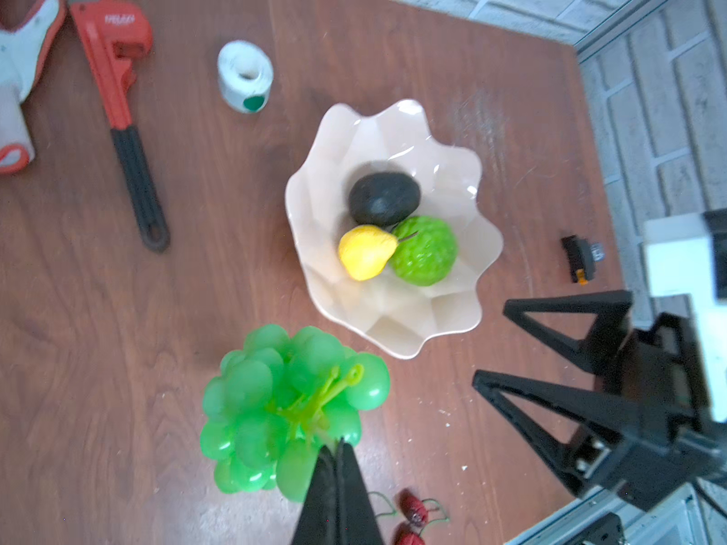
Q1. Need depth of the fruit bowl at (395,339) from the camera. Use inches. A rough figure will do.
A1. 12

Q2. What is the distance between the camera and the spot at pixel (160,375)? Use inches. A rough figure will do.
A2. 10

Q3. Can you tell me whether the spot at pixel (608,174) or the spot at pixel (147,275) is closer to the camera?
A3. spot at pixel (147,275)

Q4. How far into the scene is the spot at pixel (421,495), counting from the camera? Use inches. A rough figure will do.
A4. 15

Q5. What depth would a depth sensor at the camera report for the spot at pixel (694,238)? Use inches. A rough figure will do.
A5. 6

Q6. Does the spot at pixel (507,218) or the spot at pixel (435,345) sit farther from the camera?
A6. spot at pixel (507,218)

